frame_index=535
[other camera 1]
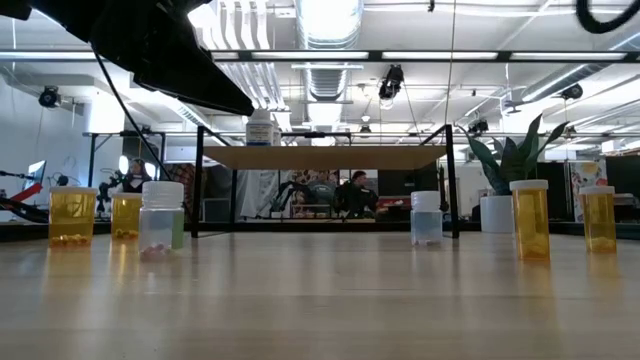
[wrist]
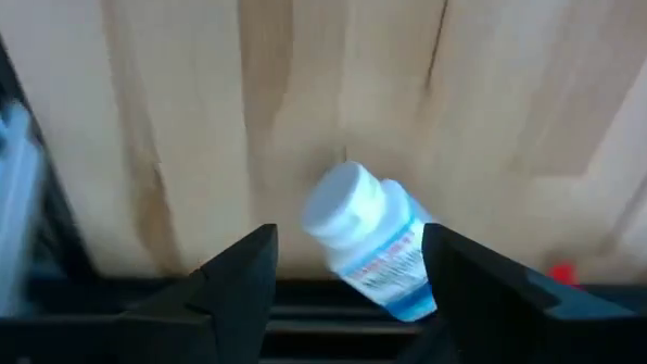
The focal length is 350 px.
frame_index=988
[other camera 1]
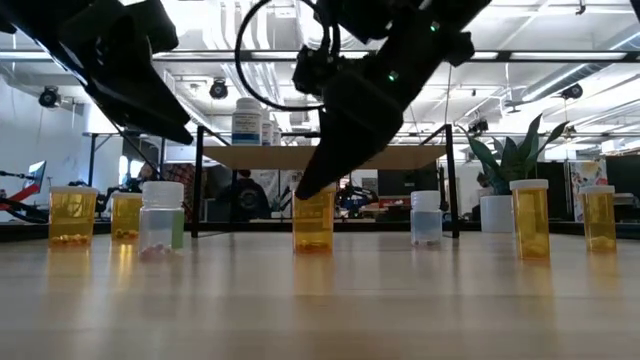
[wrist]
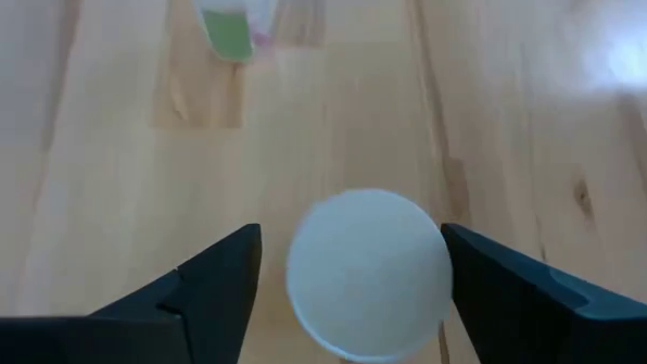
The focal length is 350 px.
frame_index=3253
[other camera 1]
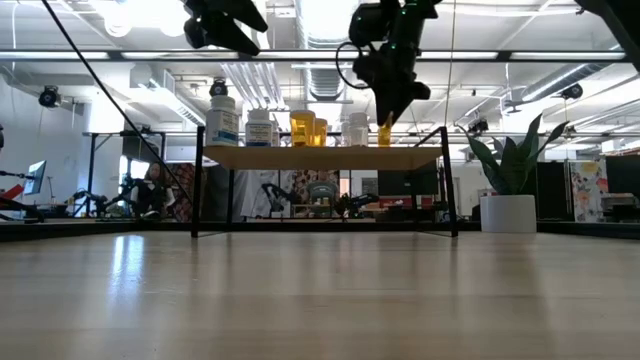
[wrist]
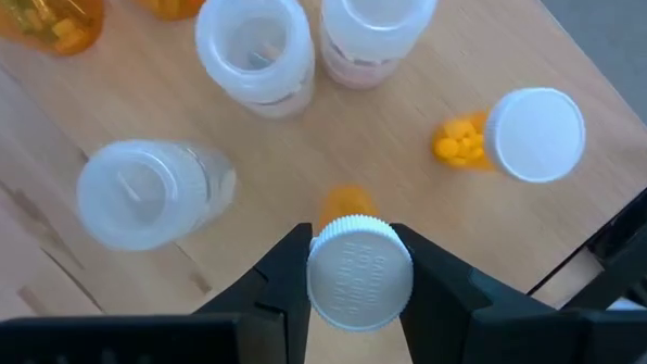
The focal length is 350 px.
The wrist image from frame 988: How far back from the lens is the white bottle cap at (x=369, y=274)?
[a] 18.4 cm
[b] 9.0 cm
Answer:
[b]
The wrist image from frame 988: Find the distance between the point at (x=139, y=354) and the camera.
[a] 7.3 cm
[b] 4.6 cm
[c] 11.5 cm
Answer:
[b]
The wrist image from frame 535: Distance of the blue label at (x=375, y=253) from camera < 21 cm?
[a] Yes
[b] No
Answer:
[a]
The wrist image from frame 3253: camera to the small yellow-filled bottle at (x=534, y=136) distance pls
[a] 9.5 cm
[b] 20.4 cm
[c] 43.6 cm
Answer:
[a]
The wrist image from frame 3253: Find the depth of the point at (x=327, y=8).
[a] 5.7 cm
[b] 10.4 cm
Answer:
[b]
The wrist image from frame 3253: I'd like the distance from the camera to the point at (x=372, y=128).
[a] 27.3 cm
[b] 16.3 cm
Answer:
[b]
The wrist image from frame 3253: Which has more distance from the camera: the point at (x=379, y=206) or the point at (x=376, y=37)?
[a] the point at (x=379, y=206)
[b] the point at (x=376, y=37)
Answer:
[a]
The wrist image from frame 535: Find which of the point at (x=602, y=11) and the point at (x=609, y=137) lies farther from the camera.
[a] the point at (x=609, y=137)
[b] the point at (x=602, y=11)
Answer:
[a]
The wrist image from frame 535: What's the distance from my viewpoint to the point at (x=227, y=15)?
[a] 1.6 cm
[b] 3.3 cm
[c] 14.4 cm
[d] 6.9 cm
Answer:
[c]
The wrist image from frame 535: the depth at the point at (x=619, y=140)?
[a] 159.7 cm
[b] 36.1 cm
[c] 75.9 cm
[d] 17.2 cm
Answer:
[d]
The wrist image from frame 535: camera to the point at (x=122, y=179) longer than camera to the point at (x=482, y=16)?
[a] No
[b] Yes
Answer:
[b]
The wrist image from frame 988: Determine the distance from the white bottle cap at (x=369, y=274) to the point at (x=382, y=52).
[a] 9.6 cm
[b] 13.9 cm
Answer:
[b]
